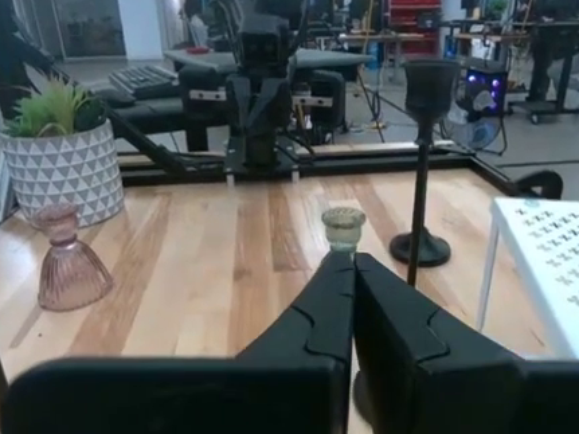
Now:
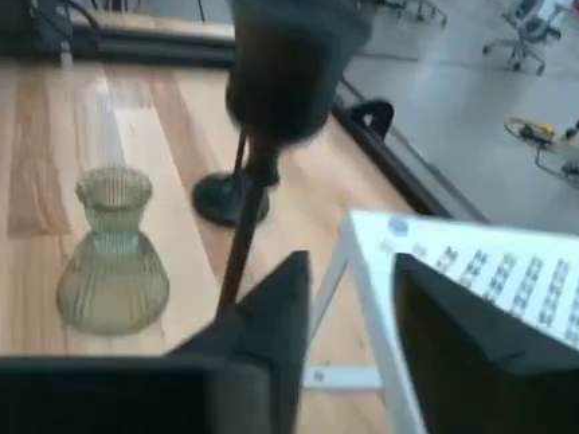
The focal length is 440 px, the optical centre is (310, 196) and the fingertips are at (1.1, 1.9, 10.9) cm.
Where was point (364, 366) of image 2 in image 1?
[543, 354]
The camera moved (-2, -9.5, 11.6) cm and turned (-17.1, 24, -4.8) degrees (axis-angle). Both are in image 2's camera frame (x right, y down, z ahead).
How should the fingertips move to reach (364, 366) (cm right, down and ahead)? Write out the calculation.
Same point in image 1: (543, 354)
Lens distortion: small
Corrected for the turn = (543, 354) rotated by (17.1, -24, 4.8) degrees = (326, 215)
Disparity in y = 215 - 366 = -151 px
Pixels from centre = 215 - 196 = 19 px
Depth = (focal length * move down - pixels from centre * move ahead) / disparity = (440 * (-9.5) - 19 * 11.6) / (-151) = (-4180 - 220.4) / (-151) = -4400.4 / (-151) = 29.1 cm
Right of the camera = (x - centre x) * depth / focal length = (364 - 310) * 29.1 / 440 = 3.6 cm
Down from the camera = (y - centre y) * depth / focal length = (366 - 196) * 29.1 / 440 = 11.2 cm
Offset = (right, down, depth) - fingertips = (3.6, 11.2, 29.1) - (1.1, 1.9, 10.9) = (2.5, 9.3, 18.2) cm
Between the fingers? no
